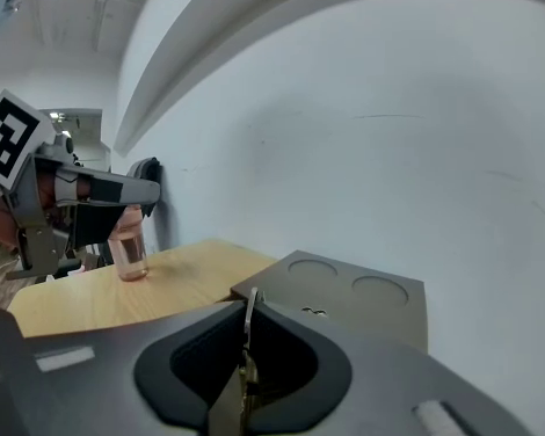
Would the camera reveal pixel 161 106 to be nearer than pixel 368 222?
No

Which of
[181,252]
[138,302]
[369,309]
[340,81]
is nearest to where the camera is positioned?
[369,309]

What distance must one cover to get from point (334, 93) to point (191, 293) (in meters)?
0.460

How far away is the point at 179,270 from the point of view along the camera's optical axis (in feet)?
1.196

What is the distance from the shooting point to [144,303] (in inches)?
9.43

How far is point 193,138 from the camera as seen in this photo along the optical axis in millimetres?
616

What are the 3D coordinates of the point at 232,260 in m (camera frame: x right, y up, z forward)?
(-0.103, -0.110, 0.437)

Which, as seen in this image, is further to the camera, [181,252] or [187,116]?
[187,116]

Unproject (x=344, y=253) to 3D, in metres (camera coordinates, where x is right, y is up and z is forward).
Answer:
(0.142, -0.068, 0.330)

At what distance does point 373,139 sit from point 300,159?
0.146m

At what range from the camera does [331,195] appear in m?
0.332

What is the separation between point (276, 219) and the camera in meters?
0.425

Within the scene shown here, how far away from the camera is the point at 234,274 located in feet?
1.197

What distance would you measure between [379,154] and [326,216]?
14.8 centimetres

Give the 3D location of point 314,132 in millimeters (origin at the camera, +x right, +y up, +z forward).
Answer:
(86, 169, 329)

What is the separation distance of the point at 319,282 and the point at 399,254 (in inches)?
5.85

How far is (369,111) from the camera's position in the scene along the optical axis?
261 millimetres

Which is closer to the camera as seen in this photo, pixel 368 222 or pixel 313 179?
pixel 368 222

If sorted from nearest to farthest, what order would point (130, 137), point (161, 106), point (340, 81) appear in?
point (340, 81), point (161, 106), point (130, 137)

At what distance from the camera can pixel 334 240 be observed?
341mm

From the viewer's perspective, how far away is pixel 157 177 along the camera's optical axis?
91.9 centimetres

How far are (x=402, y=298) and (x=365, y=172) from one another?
8.16 inches

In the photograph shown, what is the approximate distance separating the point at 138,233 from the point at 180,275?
5.17 inches
